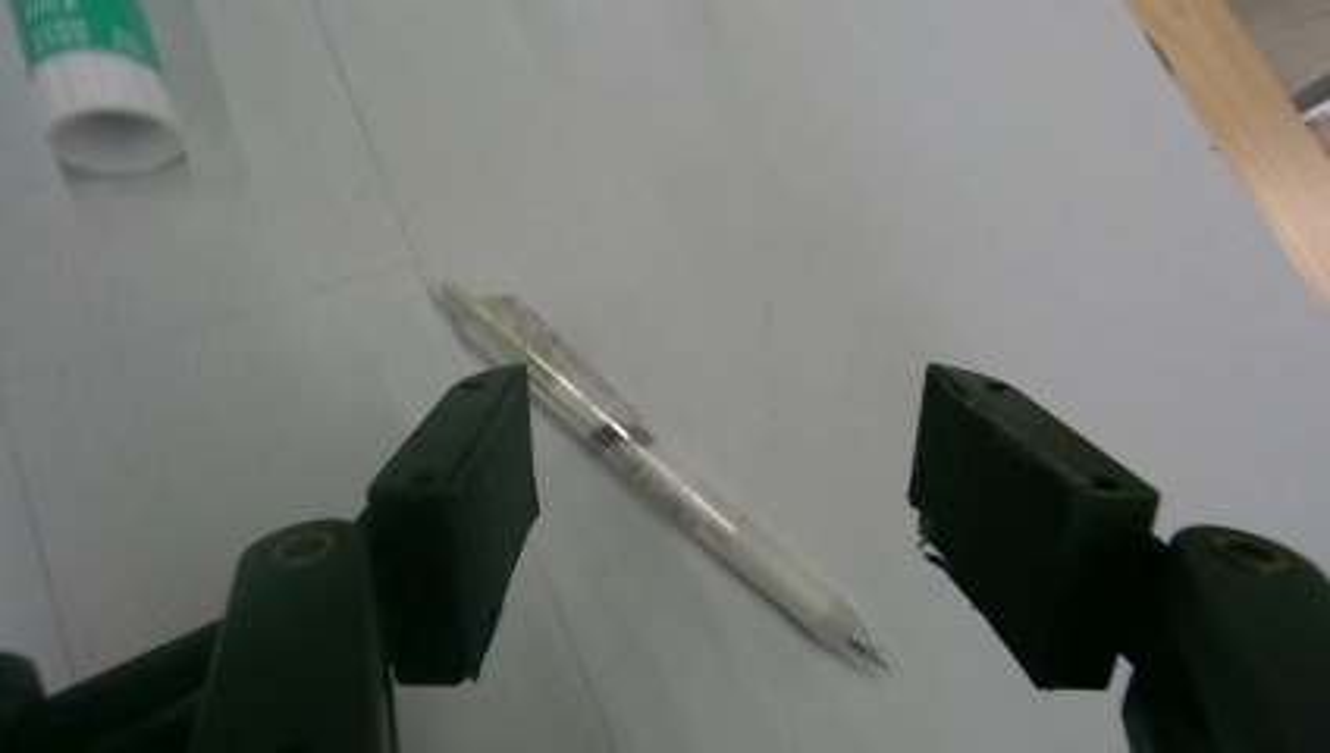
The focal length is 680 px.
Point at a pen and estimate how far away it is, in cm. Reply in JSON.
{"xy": [660, 472], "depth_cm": 17.0}
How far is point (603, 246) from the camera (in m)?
0.193
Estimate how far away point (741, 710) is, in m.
0.170
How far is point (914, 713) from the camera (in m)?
0.182
